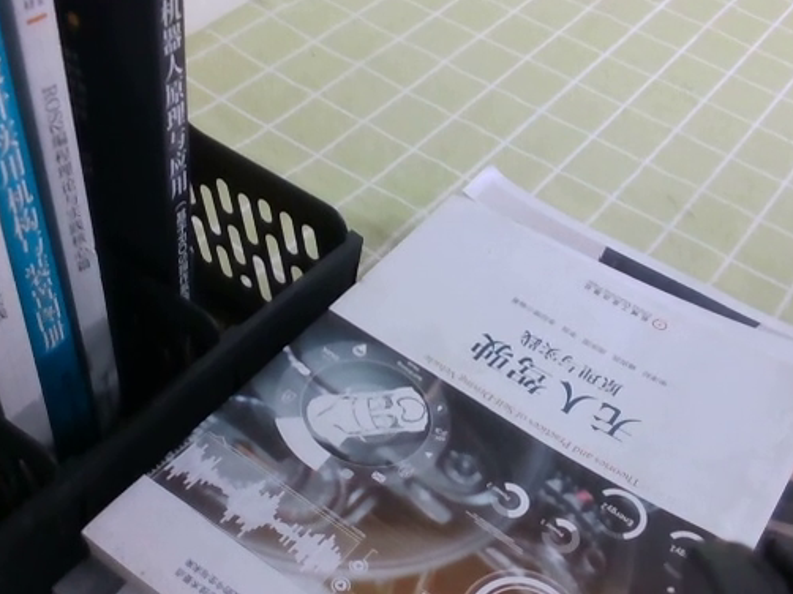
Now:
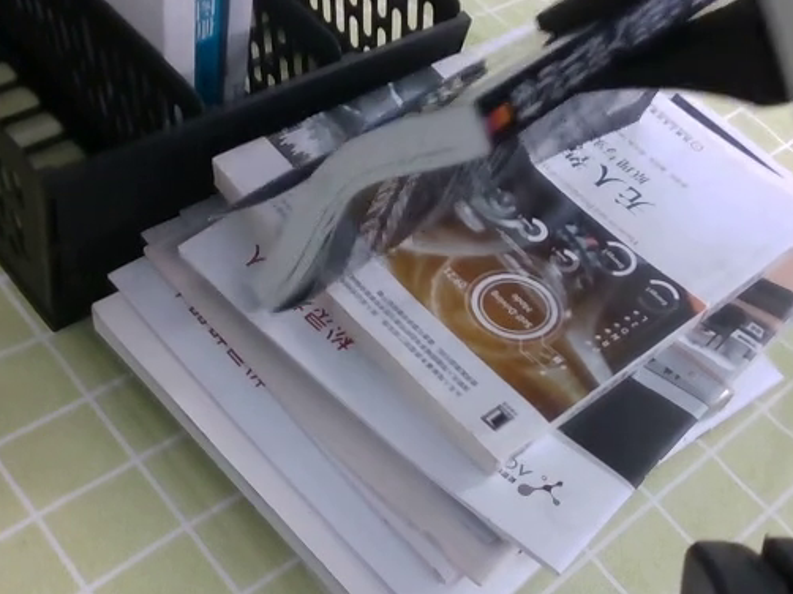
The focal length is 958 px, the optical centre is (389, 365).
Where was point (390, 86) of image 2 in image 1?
[287, 351]
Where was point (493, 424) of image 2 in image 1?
out of view
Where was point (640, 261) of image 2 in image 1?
[650, 508]
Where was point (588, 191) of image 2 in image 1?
[558, 424]
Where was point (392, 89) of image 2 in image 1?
[290, 354]
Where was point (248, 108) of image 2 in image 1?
[117, 445]
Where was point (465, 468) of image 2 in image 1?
out of view
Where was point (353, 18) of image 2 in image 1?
[217, 247]
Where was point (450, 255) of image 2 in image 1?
[421, 570]
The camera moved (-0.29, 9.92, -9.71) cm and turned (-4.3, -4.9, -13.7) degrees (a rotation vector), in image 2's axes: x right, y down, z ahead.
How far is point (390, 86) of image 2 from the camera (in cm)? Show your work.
Match in image 1: (287, 351)
Lens distortion: small
With the camera's turn undone = (287, 351) rotated by (4.3, 4.9, 13.7) degrees = (383, 266)
Parallax in y = 266 - 86 = 180 px
Pixels from centre = 266 - 365 = -99 px
Depth = (focal length * move down - pixels from centre * move ahead) / parallax = (958 * 9.92 - (-99) * (-9.71)) / 180 = (9503.36 - 961.29) / 180 = 8542.07 / 180 = 47.5 cm
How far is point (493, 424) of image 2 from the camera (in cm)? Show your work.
Match in image 1: out of view, so can't triangulate
Depth ~ 37.6 cm
